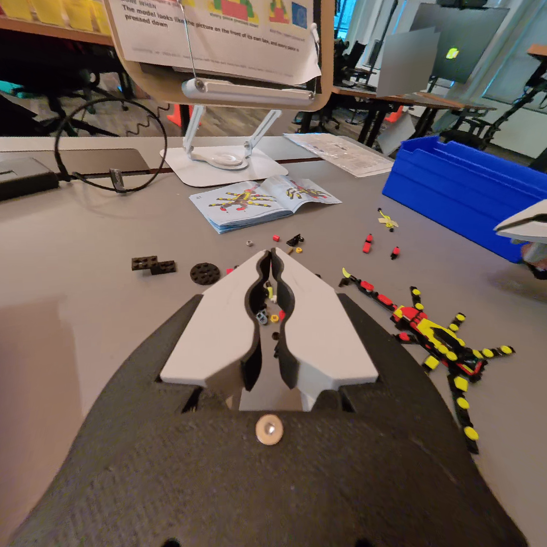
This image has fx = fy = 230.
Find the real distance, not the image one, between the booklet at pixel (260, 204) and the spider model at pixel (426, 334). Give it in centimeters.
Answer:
27.6 cm.
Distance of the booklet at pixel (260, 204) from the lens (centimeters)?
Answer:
36.1 cm.
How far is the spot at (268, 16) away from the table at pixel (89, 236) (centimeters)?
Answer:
37.2 cm.
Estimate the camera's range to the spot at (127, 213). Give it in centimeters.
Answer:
30.8 cm.
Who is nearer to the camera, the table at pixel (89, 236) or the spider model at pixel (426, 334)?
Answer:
The spider model.
